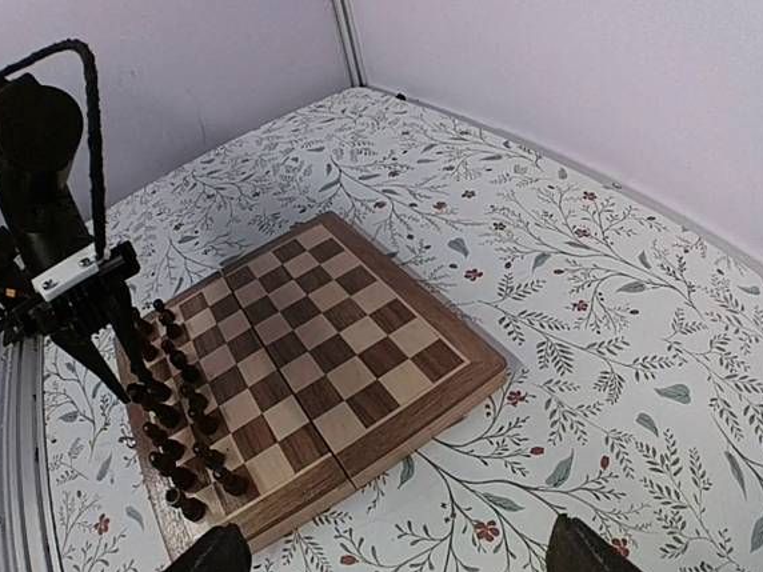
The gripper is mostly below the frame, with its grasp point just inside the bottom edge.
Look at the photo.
How far forward along the tool axis does the small pawn at (192, 507) sit relative to the gripper's fingertips in inches?
=> 5.2 inches.
Would you say the board at (335, 366) is less than 7 inches from the gripper's fingertips?
=> No.
What side-to-side motion aligns the claw with the small pawn at (192, 507) in inches?
=> 5.4 inches left.
